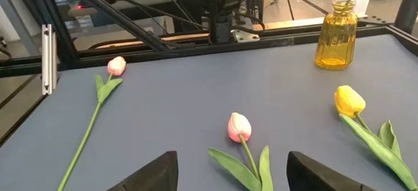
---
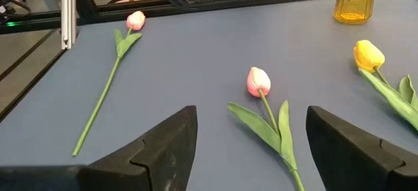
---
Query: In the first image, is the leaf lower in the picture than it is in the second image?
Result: yes
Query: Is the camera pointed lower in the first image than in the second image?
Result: no
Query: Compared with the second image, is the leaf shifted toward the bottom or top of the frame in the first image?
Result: bottom
